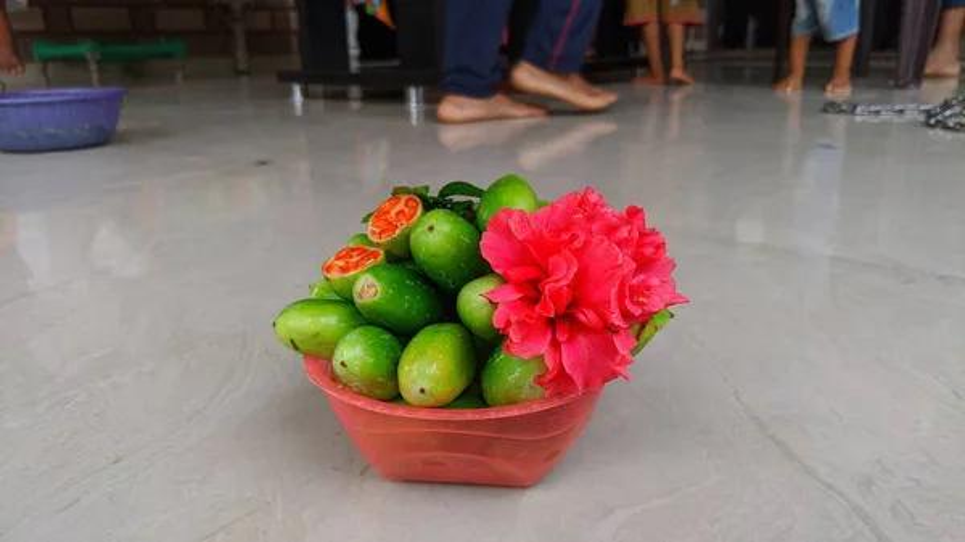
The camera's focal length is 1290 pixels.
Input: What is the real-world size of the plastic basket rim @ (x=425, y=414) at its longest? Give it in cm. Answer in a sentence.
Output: I'd put the plastic basket rim @ (x=425, y=414) at 14.5 centimeters.
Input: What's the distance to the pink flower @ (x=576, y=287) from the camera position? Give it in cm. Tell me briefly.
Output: Estimated at 60.8 centimeters.
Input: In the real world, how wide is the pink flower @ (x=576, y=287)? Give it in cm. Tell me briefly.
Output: Close to 9.2 centimeters.
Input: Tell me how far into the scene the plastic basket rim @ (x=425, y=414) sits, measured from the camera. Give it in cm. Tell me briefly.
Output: Estimated at 61.4 centimeters.
